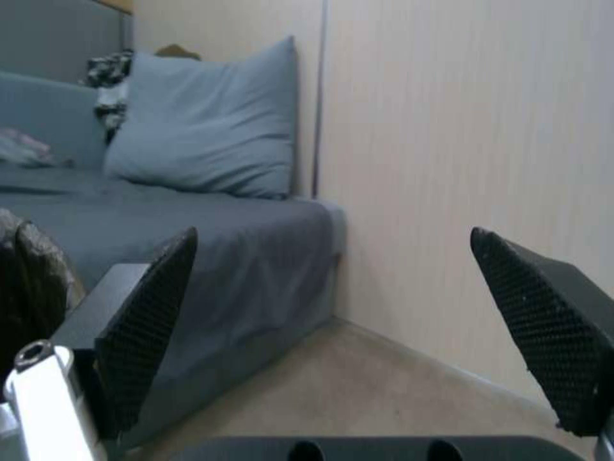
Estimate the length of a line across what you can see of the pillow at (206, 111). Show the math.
True size ≈ 61.3 cm
Opposite edges: (127, 105), (295, 119)
Size in the image = √((295 - 127)² + (119 - 105)²) = 169 px
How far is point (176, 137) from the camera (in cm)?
99.9
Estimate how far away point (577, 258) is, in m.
0.712
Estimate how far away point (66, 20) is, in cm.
143.2
